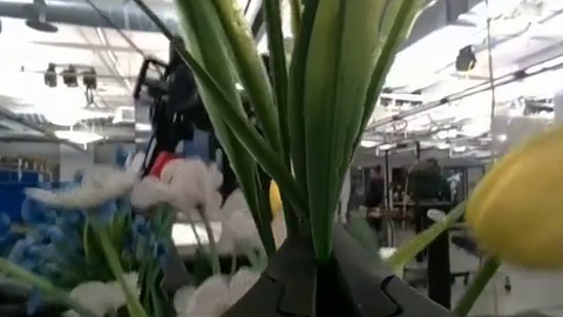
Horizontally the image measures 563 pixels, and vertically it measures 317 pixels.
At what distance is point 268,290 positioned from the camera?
66 millimetres

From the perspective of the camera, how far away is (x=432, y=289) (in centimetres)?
254.6

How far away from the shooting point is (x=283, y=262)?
78 mm

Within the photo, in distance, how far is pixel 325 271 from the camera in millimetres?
83

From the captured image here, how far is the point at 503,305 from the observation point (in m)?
3.361

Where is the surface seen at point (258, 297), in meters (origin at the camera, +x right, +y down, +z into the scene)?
(-0.004, 0.024, 0.063)

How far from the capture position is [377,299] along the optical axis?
0.063 meters

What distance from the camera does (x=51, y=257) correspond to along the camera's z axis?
0.380m

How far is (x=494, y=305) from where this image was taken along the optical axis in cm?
337.0

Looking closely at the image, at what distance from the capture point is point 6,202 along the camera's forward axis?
178.7cm

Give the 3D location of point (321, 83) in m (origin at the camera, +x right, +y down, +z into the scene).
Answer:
(0.010, -0.019, 0.096)

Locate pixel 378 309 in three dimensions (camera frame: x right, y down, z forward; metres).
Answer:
(0.016, 0.025, 0.060)
